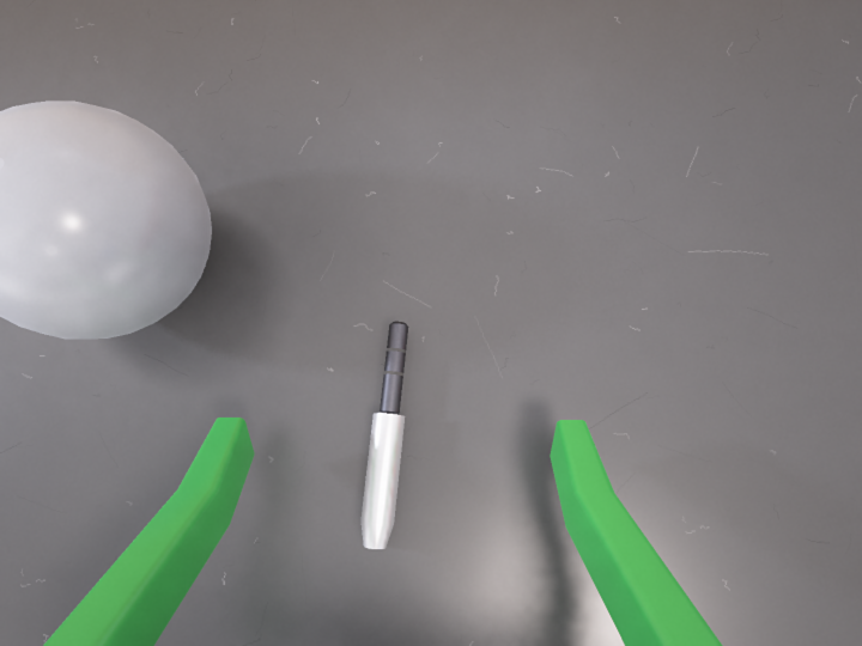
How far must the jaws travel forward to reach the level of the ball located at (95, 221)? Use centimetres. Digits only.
1.3
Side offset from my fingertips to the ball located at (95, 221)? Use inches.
left 2.8
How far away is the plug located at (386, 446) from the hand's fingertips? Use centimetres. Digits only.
1.0
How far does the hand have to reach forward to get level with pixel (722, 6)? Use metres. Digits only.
0.139
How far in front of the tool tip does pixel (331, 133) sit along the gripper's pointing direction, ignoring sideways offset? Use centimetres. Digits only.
9.8
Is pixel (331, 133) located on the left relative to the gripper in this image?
yes
